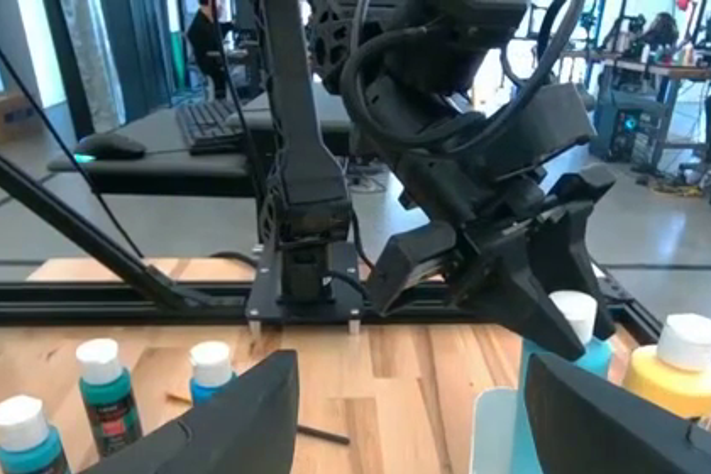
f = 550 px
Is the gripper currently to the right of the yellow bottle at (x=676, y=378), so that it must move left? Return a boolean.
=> False
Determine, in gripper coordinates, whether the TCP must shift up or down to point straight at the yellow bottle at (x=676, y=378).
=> Down.
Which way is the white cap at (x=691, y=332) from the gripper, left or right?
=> Right.
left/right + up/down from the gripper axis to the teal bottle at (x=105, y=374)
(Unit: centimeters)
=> Left 19.2cm and down 11.9cm.
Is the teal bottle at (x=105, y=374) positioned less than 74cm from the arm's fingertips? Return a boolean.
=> True
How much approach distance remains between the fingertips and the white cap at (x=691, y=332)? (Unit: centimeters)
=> 17.2cm.
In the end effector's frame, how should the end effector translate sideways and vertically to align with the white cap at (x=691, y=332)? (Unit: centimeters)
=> Right 16.1cm and down 5.9cm.
